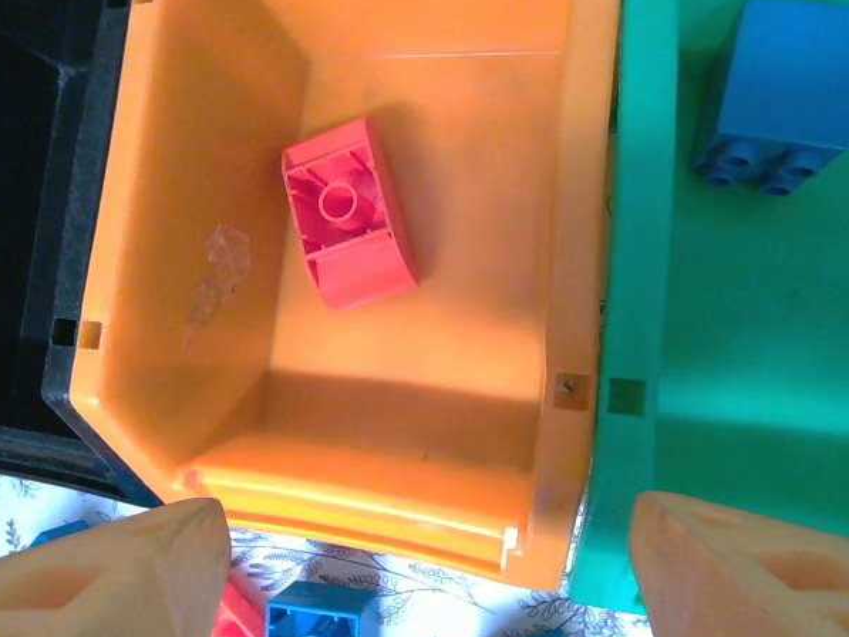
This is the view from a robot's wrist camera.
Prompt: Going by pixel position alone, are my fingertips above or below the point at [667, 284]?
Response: below

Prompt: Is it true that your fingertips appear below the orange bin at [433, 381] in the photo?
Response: yes

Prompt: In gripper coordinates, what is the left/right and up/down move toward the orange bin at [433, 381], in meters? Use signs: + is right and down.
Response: [0.003, 0.031]

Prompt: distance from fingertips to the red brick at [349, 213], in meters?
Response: 0.112

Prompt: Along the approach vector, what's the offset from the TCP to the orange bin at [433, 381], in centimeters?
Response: 9.2

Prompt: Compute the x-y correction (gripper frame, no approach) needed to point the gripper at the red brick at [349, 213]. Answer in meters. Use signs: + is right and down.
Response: [-0.024, -0.024]

